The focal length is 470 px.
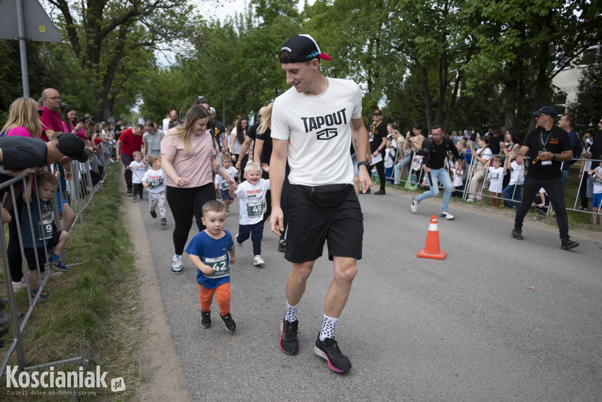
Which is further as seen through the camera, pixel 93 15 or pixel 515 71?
pixel 93 15

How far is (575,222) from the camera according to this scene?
8.85 meters

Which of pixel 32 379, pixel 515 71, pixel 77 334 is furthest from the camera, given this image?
pixel 515 71

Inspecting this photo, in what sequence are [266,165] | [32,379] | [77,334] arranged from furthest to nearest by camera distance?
1. [266,165]
2. [77,334]
3. [32,379]

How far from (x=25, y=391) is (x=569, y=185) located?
17.8m

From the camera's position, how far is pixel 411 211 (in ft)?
33.5

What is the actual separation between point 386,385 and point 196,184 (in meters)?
3.11

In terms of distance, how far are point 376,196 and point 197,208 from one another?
7859 mm

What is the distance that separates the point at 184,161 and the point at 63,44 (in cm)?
2266

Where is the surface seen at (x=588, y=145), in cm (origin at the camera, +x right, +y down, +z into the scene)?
(777, -149, 1263)

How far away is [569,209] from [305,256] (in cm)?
849

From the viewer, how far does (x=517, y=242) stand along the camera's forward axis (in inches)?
290

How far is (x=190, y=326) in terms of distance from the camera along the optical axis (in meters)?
4.14

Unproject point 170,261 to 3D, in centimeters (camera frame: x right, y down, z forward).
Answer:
(-174, 80, 623)

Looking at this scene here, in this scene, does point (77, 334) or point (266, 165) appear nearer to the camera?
point (77, 334)

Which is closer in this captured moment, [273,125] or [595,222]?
[273,125]

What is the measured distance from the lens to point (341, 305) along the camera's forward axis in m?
3.36

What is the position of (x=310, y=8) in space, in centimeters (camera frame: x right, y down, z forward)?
(64, -1357, 3303)

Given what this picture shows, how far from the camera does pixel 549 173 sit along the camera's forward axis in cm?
707

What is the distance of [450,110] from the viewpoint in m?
24.6

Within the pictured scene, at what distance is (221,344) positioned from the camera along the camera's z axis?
3793mm

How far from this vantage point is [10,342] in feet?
11.0

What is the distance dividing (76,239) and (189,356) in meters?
3.65
